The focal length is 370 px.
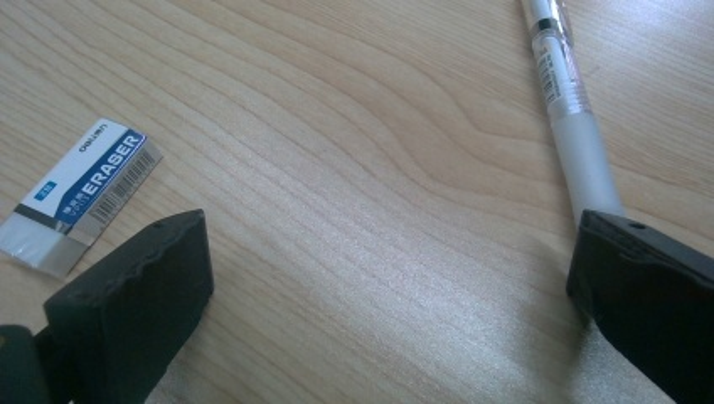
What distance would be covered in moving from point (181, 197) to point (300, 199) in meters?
0.036

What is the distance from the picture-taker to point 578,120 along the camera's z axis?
10.9cm

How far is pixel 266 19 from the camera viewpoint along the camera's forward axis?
144 millimetres

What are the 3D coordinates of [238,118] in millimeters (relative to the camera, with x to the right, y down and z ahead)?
(-39, -28, 122)

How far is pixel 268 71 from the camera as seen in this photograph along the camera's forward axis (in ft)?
0.431

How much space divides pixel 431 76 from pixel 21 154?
0.138 meters

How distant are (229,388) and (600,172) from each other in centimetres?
11.2

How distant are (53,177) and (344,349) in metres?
0.091

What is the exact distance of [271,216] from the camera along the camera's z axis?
10.6 cm

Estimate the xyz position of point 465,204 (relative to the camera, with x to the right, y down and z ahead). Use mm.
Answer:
(32, 1, 107)

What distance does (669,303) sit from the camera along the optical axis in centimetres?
6.1

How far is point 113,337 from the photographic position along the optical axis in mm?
54

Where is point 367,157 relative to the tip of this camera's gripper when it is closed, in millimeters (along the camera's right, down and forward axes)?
(-5, -20, 2)

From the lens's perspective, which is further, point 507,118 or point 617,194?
point 507,118

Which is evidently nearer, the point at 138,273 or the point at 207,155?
the point at 138,273

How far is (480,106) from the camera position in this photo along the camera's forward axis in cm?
12.3

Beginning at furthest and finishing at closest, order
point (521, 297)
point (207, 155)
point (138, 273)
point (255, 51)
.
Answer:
point (255, 51), point (207, 155), point (521, 297), point (138, 273)

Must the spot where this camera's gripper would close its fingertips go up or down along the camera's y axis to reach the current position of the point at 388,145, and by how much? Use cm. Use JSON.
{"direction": "up", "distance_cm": 2.4}

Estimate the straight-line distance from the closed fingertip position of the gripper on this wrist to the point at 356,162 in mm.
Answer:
21

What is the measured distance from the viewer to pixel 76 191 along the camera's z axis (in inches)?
3.83

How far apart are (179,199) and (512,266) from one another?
3.82 inches

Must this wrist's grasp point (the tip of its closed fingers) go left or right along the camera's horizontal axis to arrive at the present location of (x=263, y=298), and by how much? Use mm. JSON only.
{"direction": "left", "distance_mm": 33}

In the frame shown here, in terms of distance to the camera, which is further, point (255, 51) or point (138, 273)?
point (255, 51)

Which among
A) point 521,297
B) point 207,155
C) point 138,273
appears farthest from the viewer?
point 207,155

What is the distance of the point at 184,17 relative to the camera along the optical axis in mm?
145

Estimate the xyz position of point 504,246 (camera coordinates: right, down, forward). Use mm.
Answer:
(41, 13, 101)
